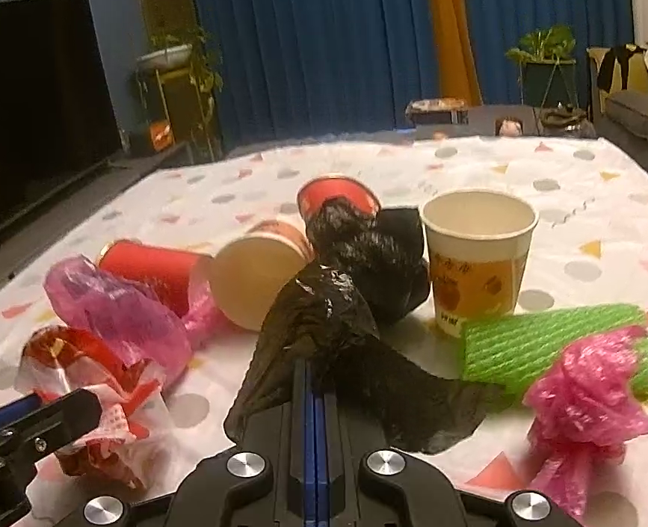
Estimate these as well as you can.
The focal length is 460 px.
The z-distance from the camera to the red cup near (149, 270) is 0.330 m.
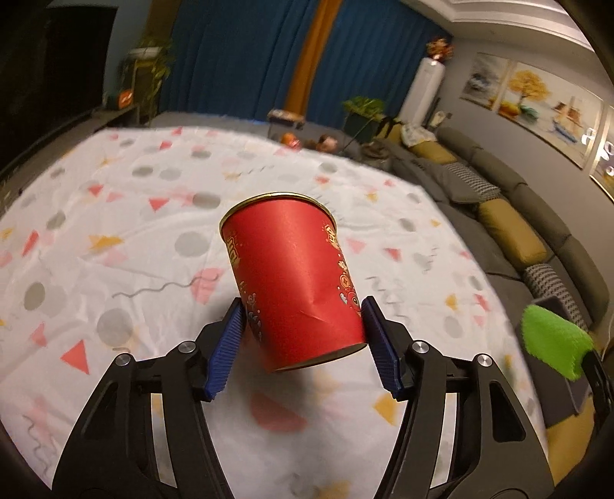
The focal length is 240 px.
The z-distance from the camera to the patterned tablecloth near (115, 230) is 0.176 m.
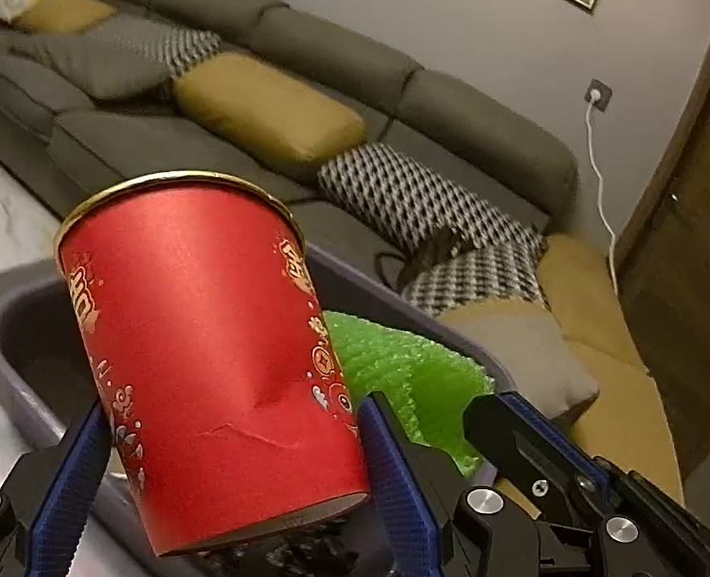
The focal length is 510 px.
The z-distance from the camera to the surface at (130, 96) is 1.482 m.
